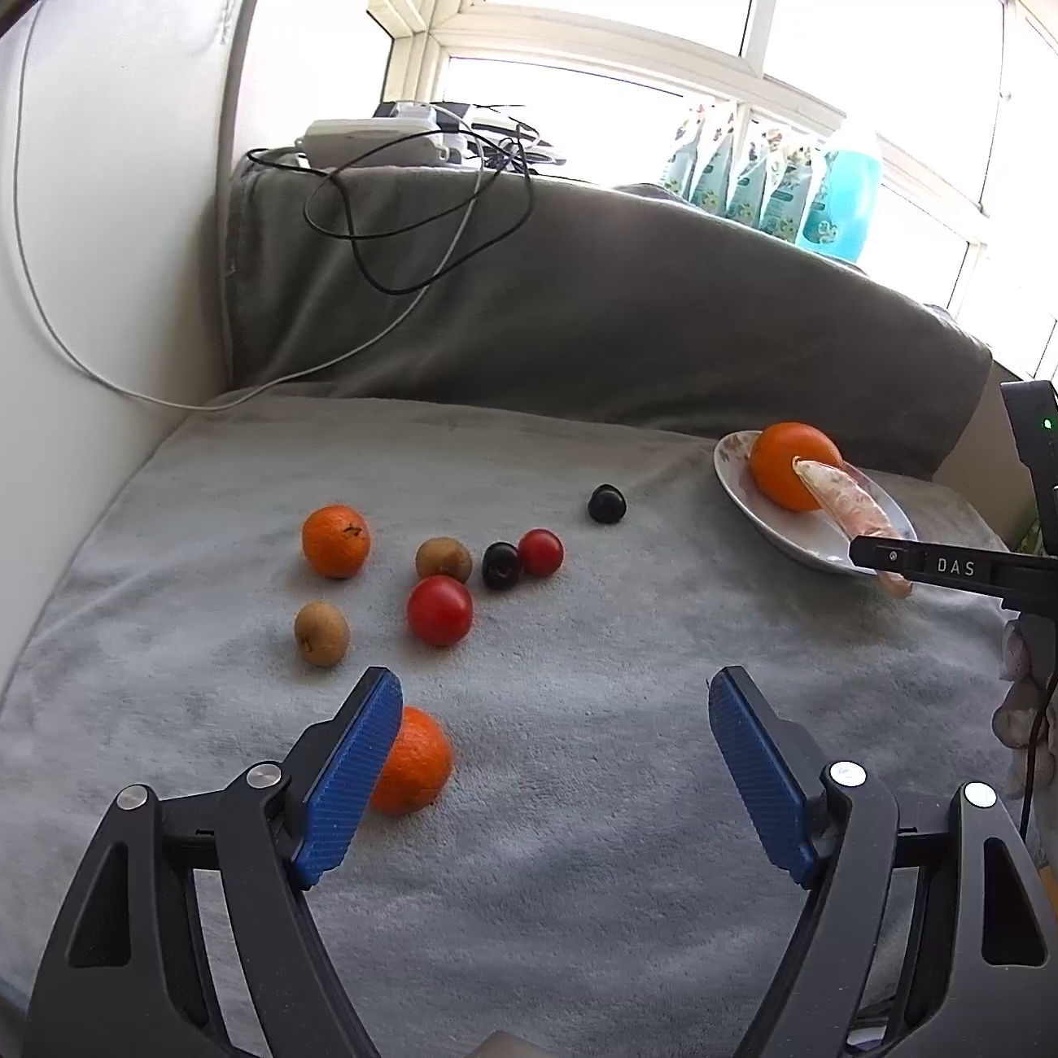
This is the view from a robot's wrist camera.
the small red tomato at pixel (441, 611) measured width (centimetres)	3.0
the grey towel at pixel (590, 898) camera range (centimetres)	14.3
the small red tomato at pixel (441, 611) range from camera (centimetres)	21.5
